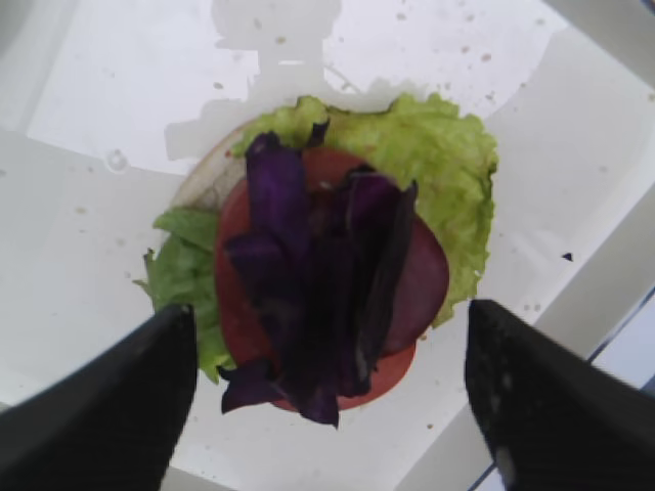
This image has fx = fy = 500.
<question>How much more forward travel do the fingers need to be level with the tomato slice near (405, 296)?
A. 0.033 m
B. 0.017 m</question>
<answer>A</answer>
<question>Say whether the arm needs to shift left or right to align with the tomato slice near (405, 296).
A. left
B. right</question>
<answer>B</answer>
